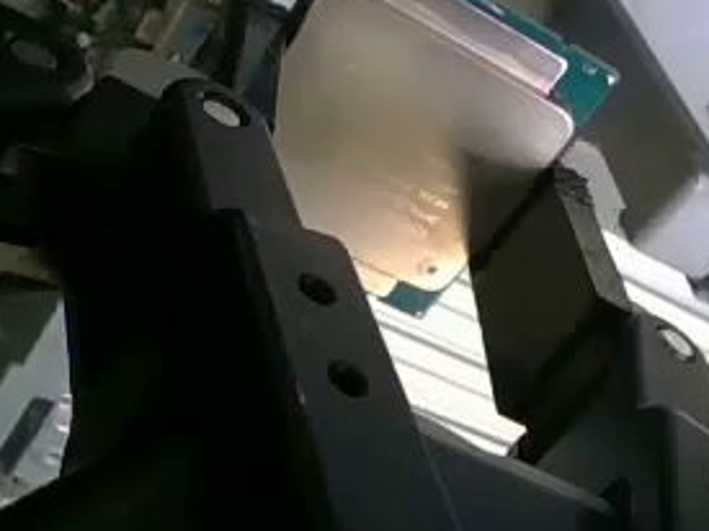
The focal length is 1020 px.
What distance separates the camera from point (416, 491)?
7.3 cm

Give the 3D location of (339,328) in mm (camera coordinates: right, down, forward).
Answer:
(-1, 5, 84)

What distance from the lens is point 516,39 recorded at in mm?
134

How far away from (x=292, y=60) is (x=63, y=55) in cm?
3.6

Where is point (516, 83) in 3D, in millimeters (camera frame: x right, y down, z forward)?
(22, -25, 138)

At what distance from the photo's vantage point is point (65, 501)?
71mm

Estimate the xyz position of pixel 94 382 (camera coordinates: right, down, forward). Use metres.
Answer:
(-0.025, 0.011, 0.098)

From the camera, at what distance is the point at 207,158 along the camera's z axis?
101mm

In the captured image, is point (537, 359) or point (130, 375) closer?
point (130, 375)

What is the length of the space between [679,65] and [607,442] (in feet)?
1.08

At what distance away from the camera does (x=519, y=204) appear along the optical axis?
0.15 meters

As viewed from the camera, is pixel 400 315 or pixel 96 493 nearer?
pixel 96 493

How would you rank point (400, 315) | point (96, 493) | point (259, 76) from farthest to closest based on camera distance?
point (400, 315)
point (259, 76)
point (96, 493)

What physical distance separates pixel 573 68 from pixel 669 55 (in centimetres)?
28.4

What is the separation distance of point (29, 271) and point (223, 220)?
0.94 inches

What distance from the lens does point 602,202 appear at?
448mm

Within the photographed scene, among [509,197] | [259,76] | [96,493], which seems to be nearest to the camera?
[96,493]

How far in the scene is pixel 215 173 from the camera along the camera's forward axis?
9.9 centimetres

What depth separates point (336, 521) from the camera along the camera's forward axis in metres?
0.07

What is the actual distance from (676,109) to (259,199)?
237 mm

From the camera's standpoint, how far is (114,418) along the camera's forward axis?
94 mm

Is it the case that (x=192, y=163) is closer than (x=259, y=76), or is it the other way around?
(x=192, y=163)
